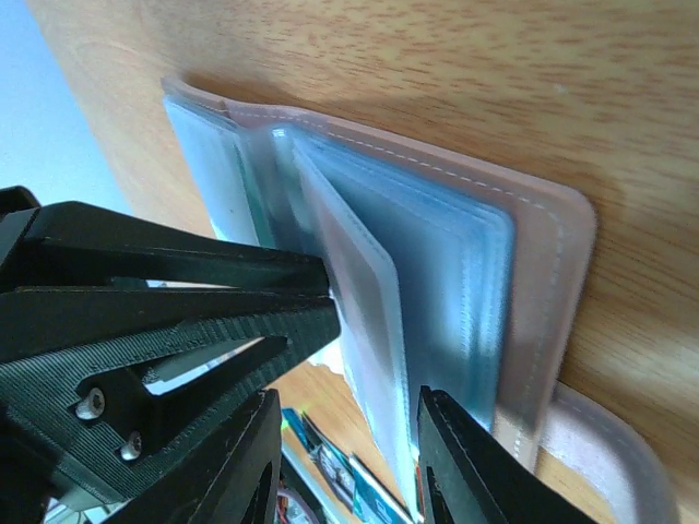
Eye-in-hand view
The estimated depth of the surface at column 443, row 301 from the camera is 8.3 cm.
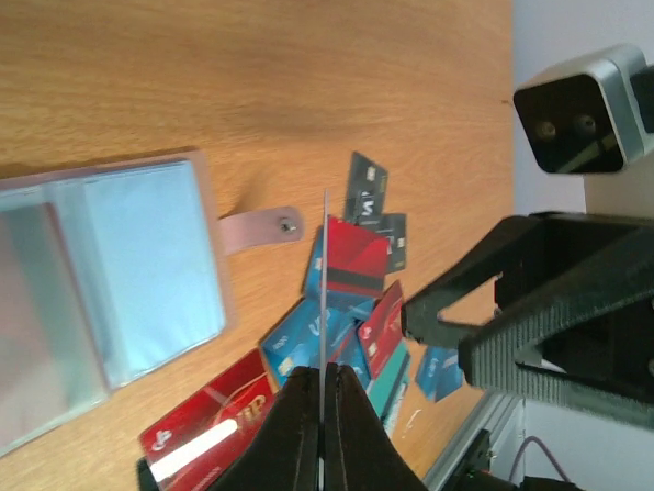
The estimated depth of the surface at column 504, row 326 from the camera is 13.2 cm.
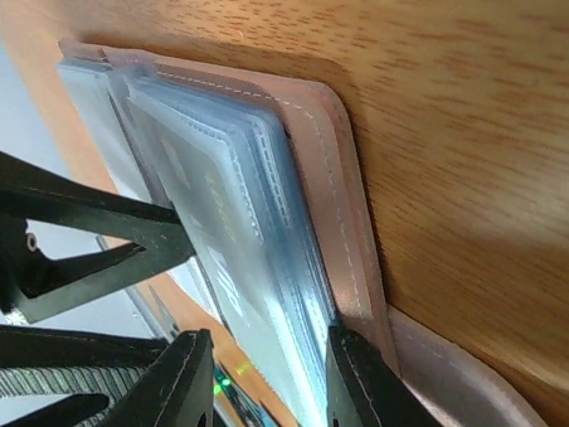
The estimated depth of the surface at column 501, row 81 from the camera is 4.5 cm.
